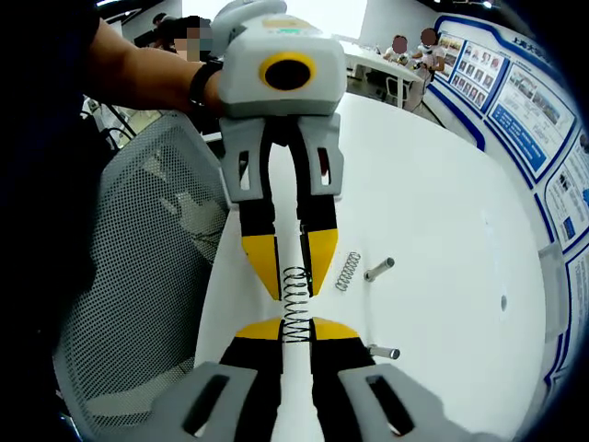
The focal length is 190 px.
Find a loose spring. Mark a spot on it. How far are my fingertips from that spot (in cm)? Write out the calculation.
Where the fingertips would meet: pixel (303, 316), depth ≈ 12.5 cm
Loose spring: pixel (348, 271), depth ≈ 24.4 cm
Ahead = object depth - fingertip depth = 24.4 - 12.5 = 11.9 cm
Right of the fingertips ≈ 6.2 cm
Down from the fingertips ≈ -0.5 cm
Straight-line distance = sqrt(ahead^2 + right^2 + down^2) = sqrt(11.9^2 + 6.2^2 + (-0.5)^2) = 13.4 cm
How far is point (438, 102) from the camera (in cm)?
216.0
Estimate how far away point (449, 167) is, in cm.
40.7
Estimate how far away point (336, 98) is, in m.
0.10
